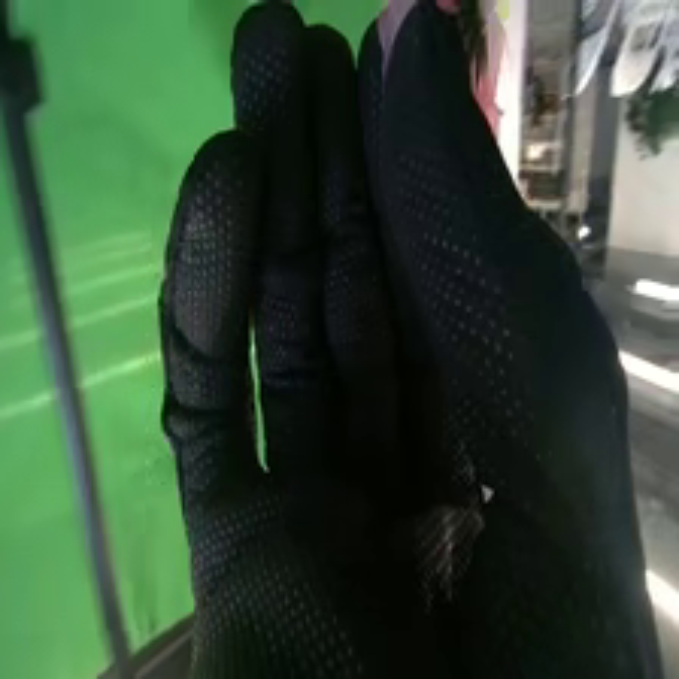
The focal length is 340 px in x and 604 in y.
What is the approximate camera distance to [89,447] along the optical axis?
12.41 inches

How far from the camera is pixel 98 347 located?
12.84 inches

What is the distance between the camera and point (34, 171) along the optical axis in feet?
0.885

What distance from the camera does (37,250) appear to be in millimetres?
274

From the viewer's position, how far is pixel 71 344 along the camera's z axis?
0.984 ft

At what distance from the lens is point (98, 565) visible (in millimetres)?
325

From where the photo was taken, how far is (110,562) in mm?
337

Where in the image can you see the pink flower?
[489, 89]

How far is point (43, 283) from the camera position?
0.279m
